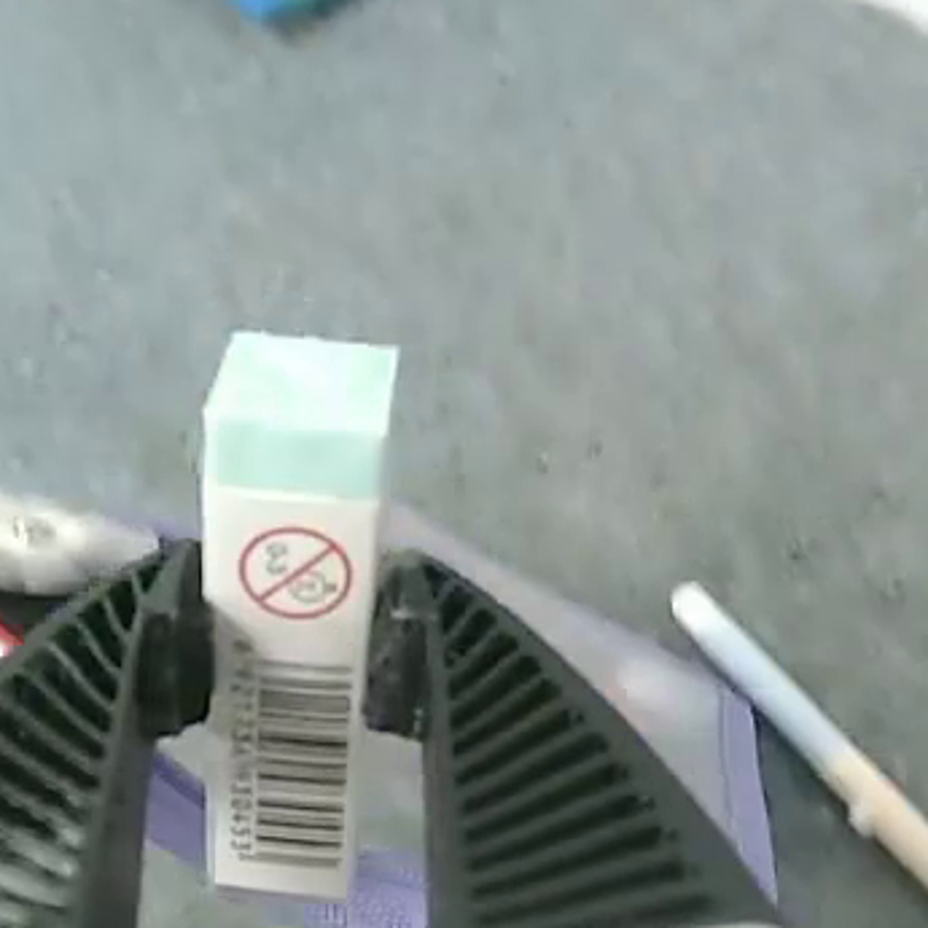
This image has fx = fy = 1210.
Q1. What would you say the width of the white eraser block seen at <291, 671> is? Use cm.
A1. Probably around 1.6 cm.

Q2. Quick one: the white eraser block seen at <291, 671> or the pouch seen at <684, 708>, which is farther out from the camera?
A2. Looks like the pouch.

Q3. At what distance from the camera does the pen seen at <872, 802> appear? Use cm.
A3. 32.8 cm.

